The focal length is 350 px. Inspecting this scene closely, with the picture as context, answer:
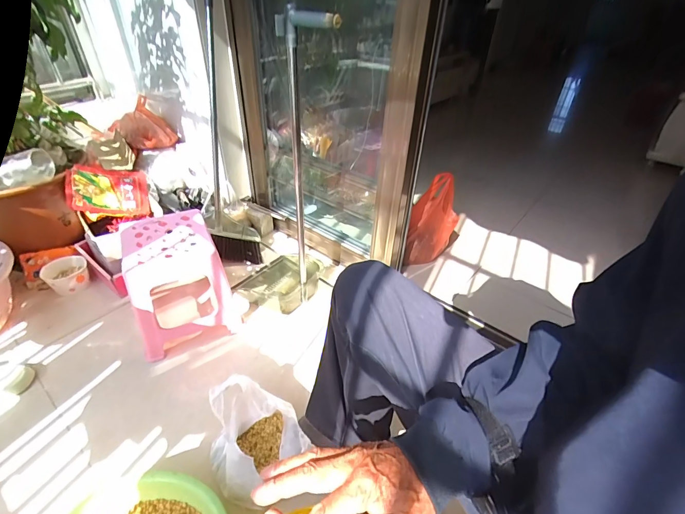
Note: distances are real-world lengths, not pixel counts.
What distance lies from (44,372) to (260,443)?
2.110 ft

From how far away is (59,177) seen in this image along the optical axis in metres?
1.10

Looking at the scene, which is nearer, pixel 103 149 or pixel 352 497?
pixel 352 497

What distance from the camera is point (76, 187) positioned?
1121mm

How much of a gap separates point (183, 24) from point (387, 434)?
4.228ft

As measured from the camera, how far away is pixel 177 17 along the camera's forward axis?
1106 mm

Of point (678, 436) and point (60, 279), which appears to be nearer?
point (678, 436)

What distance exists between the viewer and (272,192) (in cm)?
148.9

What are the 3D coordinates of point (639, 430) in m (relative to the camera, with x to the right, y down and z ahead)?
(0.173, 0.101, 0.206)

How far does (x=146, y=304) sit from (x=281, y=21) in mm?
720

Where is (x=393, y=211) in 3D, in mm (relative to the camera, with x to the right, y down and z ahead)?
(172, -153, 1193)

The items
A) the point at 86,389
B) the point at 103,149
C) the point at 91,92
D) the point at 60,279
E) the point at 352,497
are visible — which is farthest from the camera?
the point at 91,92

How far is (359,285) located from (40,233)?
120.6 cm

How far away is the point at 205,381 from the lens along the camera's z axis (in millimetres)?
925

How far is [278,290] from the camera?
3.743 ft

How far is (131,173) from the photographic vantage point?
1.26m

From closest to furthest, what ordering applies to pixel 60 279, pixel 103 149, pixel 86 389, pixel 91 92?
pixel 86 389 → pixel 60 279 → pixel 103 149 → pixel 91 92

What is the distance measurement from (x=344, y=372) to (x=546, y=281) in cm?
118.8

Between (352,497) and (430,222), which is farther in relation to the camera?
(430,222)

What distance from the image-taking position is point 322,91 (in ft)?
5.89

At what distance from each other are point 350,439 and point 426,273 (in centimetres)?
81.1

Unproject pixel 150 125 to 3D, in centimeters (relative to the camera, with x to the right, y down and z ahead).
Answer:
(-70.4, -48.5, 130.2)

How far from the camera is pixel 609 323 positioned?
0.33 m
